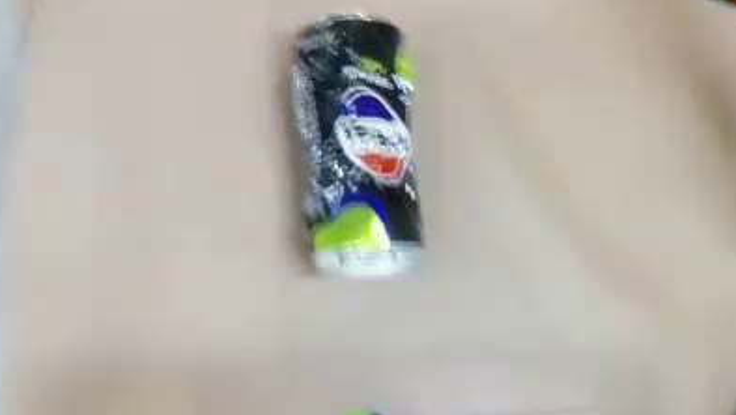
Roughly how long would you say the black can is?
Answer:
approx. 134mm
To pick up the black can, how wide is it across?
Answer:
approx. 61mm
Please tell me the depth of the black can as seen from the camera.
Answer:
approx. 327mm
